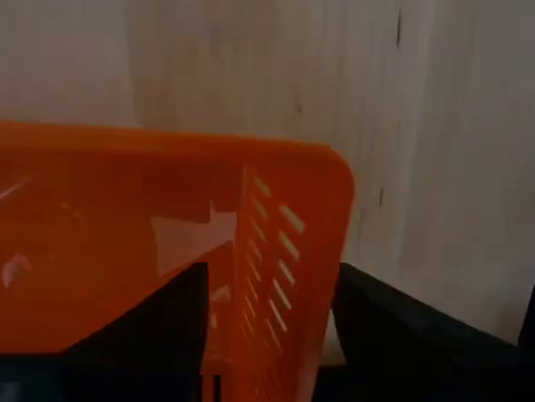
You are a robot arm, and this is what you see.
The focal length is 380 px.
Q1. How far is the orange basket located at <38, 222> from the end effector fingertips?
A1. The orange basket located at <38, 222> sits 0.087 m from the gripper's fingertips.

